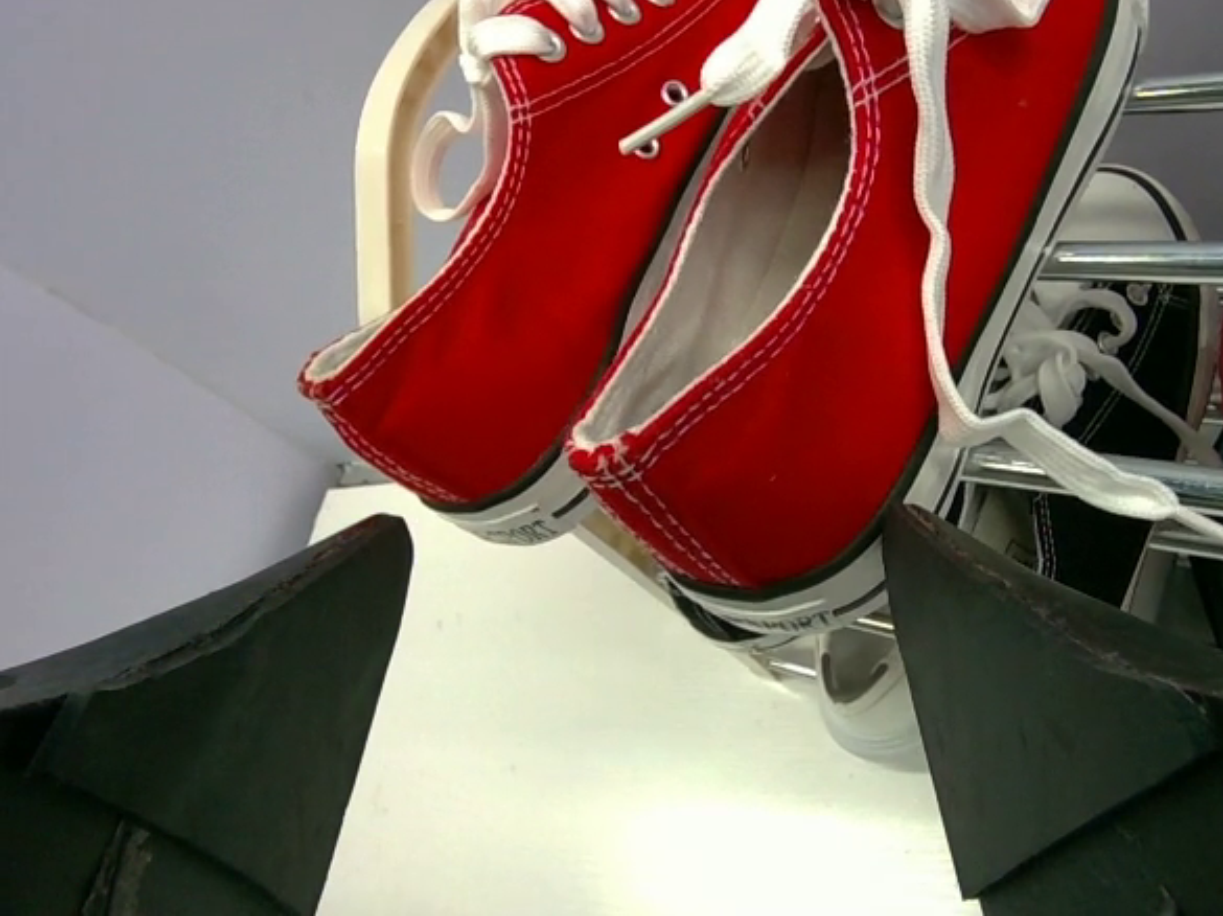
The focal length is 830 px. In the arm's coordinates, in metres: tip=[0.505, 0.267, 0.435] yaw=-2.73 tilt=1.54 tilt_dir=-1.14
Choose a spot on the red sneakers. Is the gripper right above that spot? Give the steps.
Red sneakers: pixel (837, 312)
Spot straight below the gripper: (644, 526)
Offset right in the image ~ 0.043 m
Offset up in the image ~ 0.022 m
Image right, in the arm's axes = (cos(yaw), sin(yaw)) = (cos(-2.73), sin(-2.73)) = (-0.916, -0.400)
Image up, in the arm's axes = (-sin(yaw), cos(yaw)) = (0.400, -0.916)
Move = offset right * image right + offset up * image up = 0.043 * (-0.916, -0.400) + 0.022 * (0.400, -0.916) = (-0.031, -0.037) m
New position = tip + move = (0.505, 0.267) + (-0.031, -0.037) = (0.474, 0.230) m
Length of the move = sqrt((-0.031)**2 + (-0.037)**2) = 0.048 m
Lined up (within 0.02 m)? 0.048 >= 0.02, so no
